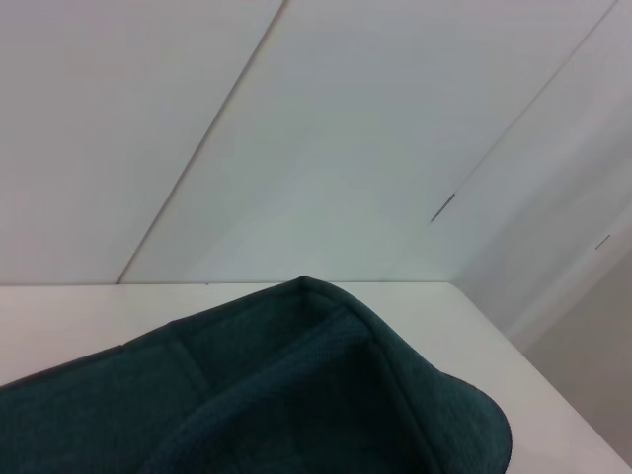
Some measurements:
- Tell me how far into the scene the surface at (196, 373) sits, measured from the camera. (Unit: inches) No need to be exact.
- 16 in or so.
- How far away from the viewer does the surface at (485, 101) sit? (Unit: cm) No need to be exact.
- 58 cm from the camera.
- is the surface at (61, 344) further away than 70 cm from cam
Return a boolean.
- false
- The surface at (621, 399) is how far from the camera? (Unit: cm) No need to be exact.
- Depth: 157 cm.
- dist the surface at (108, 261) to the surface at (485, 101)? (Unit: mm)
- Around 378 mm, point to point.
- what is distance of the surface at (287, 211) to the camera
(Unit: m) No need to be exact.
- It's about 0.52 m away.
